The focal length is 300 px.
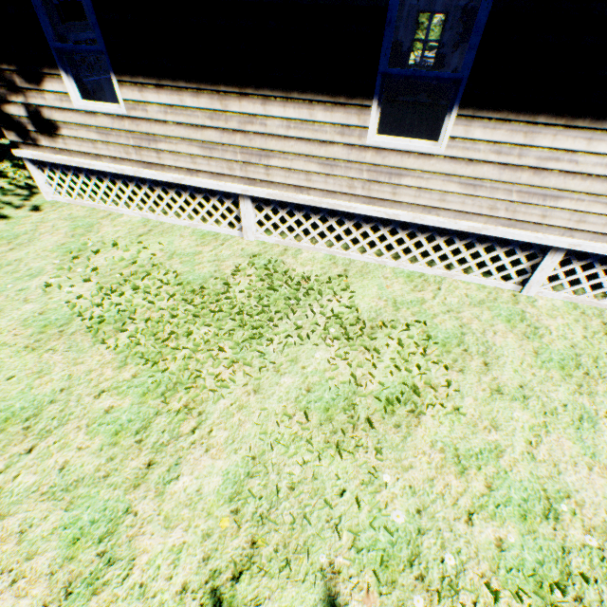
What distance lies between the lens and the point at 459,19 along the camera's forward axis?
33.1 ft

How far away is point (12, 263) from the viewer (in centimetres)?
520

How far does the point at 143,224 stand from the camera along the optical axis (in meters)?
6.30

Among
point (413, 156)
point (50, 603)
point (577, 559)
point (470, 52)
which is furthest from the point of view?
point (413, 156)

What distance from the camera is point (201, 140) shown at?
195 inches

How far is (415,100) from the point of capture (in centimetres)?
1180

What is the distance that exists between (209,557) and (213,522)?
0.24 meters

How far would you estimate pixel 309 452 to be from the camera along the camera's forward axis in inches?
122

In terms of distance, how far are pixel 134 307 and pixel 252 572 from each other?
11.9 ft

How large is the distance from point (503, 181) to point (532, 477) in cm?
356

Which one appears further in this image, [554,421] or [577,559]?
[554,421]

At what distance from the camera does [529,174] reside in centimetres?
395

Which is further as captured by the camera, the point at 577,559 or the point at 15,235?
the point at 15,235

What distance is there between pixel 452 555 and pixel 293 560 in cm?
133

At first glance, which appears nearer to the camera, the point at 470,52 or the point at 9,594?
the point at 9,594

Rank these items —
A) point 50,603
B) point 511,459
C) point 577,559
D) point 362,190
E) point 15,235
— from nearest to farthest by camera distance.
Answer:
point 50,603 → point 577,559 → point 511,459 → point 362,190 → point 15,235

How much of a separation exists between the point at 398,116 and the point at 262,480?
11.1 metres

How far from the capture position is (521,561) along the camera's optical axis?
252cm

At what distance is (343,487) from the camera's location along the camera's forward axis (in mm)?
2881

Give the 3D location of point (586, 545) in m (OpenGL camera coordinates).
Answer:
(2.44, -2.09, -2.62)

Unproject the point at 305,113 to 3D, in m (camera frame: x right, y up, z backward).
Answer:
(0.03, 2.66, -4.24)

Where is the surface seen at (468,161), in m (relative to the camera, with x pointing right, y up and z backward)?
(2.20, 1.89, -4.05)

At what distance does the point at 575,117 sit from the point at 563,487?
157 inches
